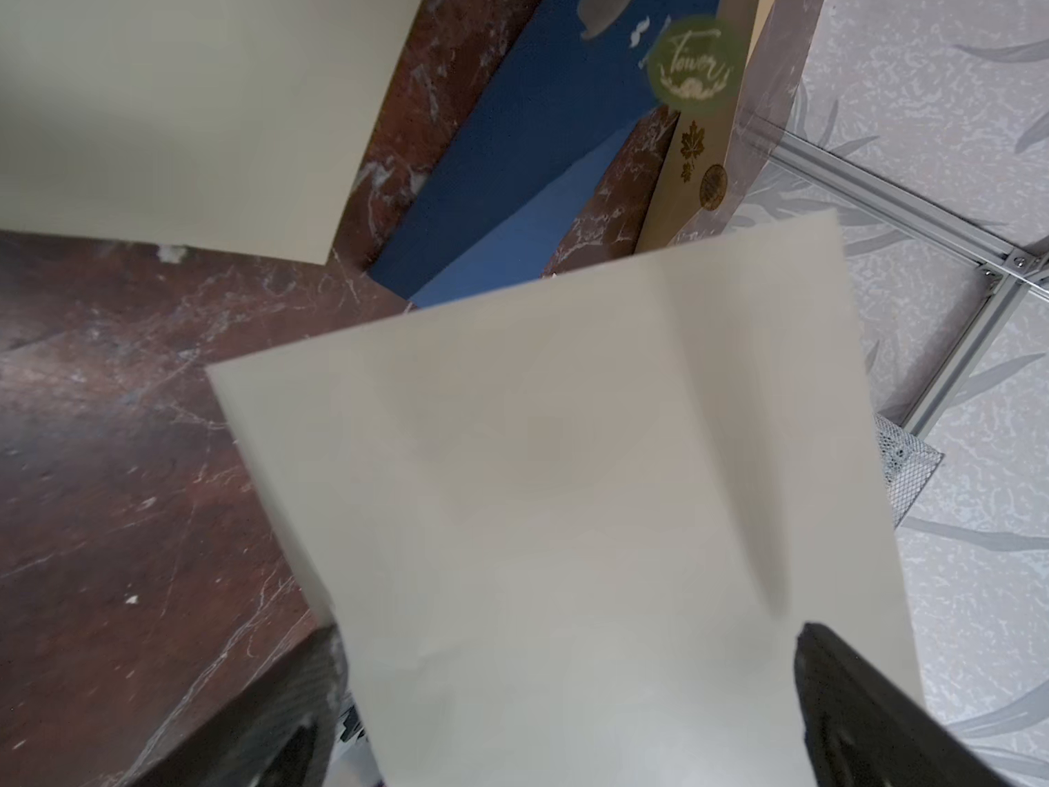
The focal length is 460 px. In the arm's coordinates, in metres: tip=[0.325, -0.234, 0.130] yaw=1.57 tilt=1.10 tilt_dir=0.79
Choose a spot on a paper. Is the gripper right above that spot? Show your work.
Paper: pixel (151, 108)
Going straight down, the gripper lands at: (537, 622)
Error right in the picture: about 0.026 m, after correcting for the viewing angle (in raw pixels, the point is left of the landing spot)
Error up in the picture: about 0.048 m
Picture right, in the arm's axes = (cos(yaw), sin(yaw)) = (cos(1.57), sin(1.57)) = (0.001, 1.000)
Picture up, in the arm's axes = (-sin(yaw), cos(yaw)) = (-1.000, 0.001)
Move = error right * picture right + error up * picture up = 0.026 * (0.001, 1.000) + 0.048 * (-1.000, 0.001) = (-0.048, 0.026) m
Goal = tip + move = (0.325, -0.234) + (-0.048, 0.026) = (0.277, -0.208) m
Distance to move = sqrt((-0.048)^2 + 0.026^2) = 0.055 m
Lined up (within 0.02 m)? 0.055 >= 0.02, so no
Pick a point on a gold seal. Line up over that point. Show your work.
Gold seal: pixel (716, 177)
Going straight down, the gripper lands at: (537, 622)
Error right in the picture: about 0.240 m
Error up in the picture: about -0.099 m, after correcting for the viewing angle (in raw pixels, the point is above the landing spot)
Picture right, in the arm's axes = (cos(yaw), sin(yaw)) = (cos(1.57), sin(1.57)) = (0.001, 1.000)
Picture up, in the arm's axes = (-sin(yaw), cos(yaw)) = (-1.000, 0.001)
Move = error right * picture right + error up * picture up = 0.240 * (0.001, 1.000) + (-0.099) * (-1.000, 0.001) = (0.099, 0.240) m
Goal = tip + move = (0.325, -0.234) + (0.099, 0.240) = (0.424, 0.006) m
Distance to move = sqrt(0.099^2 + 0.240^2) = 0.260 m
Lined up to begin with (within 0.02 m)? 0.260 >= 0.02, so no
